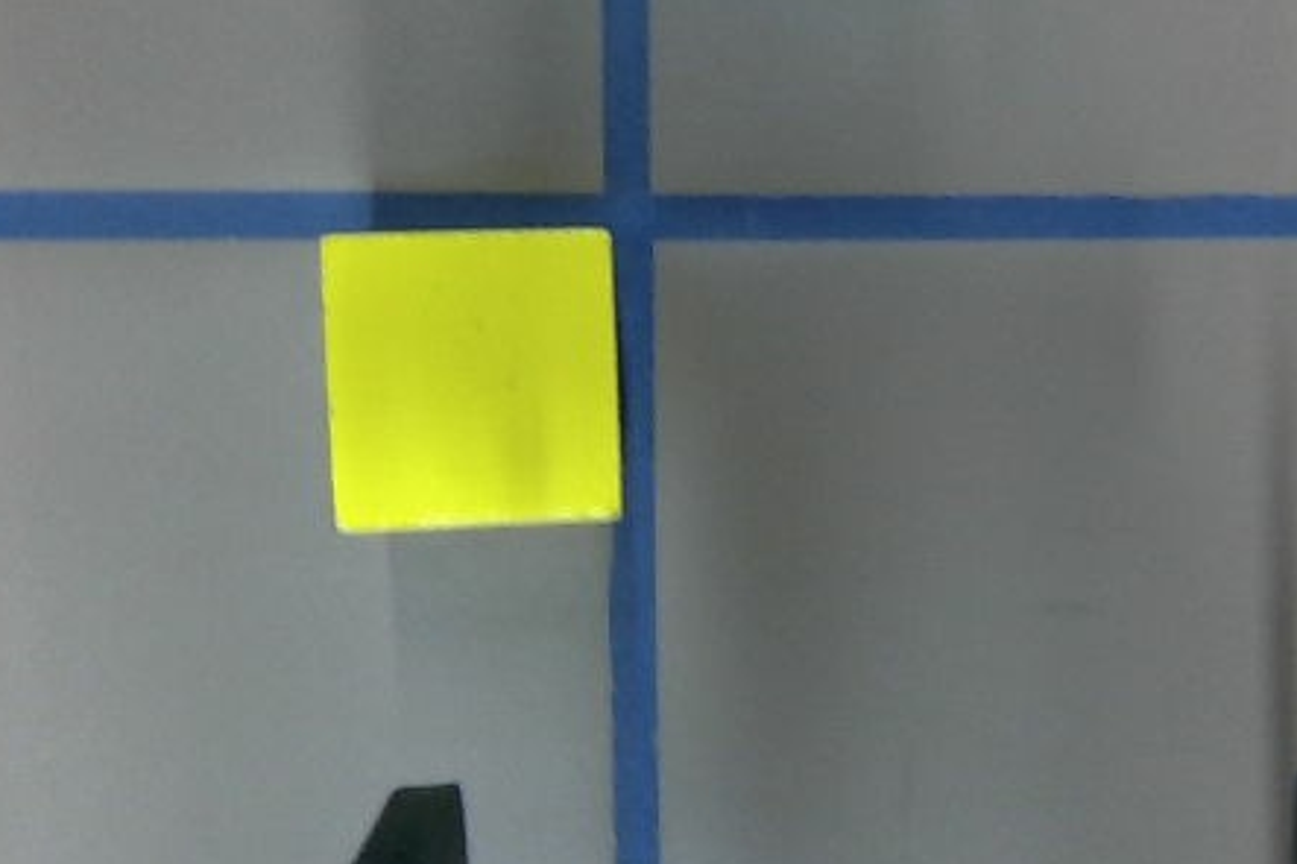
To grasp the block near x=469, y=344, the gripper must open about 4.9 cm.
